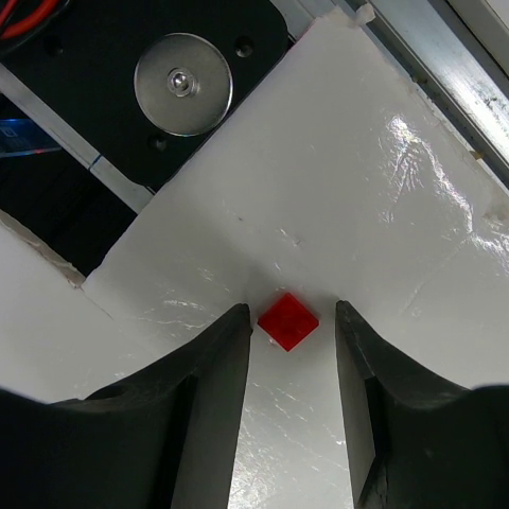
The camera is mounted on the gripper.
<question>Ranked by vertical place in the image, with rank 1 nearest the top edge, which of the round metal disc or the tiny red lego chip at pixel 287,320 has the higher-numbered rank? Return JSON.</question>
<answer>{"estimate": "the tiny red lego chip"}</answer>
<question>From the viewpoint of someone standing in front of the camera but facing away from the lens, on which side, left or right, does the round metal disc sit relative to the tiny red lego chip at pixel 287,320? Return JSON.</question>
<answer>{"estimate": "left"}</answer>
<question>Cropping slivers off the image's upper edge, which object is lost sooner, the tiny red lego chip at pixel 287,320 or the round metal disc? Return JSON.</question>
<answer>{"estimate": "the round metal disc"}</answer>
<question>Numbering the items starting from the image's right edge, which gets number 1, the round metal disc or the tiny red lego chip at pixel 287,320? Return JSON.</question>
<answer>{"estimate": "the tiny red lego chip"}</answer>
